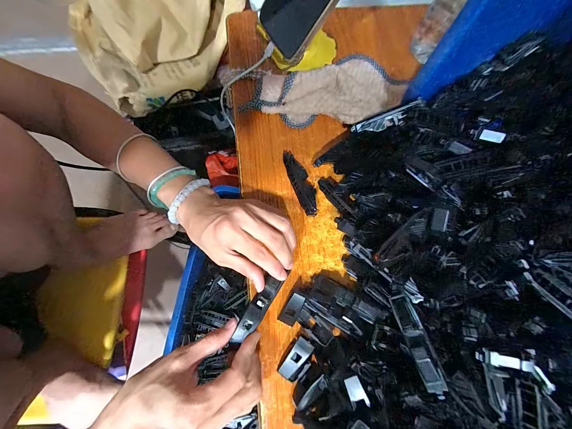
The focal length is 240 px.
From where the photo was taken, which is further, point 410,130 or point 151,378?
point 410,130

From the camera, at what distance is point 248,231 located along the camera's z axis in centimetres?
22.8

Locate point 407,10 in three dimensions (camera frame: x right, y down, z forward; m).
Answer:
(0.193, -0.323, 0.386)

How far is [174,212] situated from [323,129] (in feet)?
0.690

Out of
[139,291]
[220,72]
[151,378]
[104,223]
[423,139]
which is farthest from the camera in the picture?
[220,72]

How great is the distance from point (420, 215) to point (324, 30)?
1.041ft

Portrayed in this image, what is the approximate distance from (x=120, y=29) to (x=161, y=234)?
511 mm

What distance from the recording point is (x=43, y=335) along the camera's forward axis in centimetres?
37.1

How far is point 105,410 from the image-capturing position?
194mm

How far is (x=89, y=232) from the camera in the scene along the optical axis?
42.4 centimetres

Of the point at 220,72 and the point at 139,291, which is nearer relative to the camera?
the point at 139,291

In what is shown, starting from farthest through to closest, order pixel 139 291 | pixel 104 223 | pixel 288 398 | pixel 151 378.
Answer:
pixel 139 291, pixel 104 223, pixel 288 398, pixel 151 378

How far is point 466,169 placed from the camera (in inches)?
9.99

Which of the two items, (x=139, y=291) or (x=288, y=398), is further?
(x=139, y=291)

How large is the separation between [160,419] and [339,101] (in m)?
0.348

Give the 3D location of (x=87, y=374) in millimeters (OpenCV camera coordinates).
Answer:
(-307, 248, 379)

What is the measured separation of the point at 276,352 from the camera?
9.79 inches

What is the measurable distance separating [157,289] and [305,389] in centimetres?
69.8

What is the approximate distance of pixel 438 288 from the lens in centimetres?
22.7

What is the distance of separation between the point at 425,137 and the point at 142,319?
90.0 centimetres

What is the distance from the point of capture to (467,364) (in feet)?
0.679

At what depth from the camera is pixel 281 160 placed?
0.307 m

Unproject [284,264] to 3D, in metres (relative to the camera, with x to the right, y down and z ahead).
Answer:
(-0.002, 0.051, 0.248)
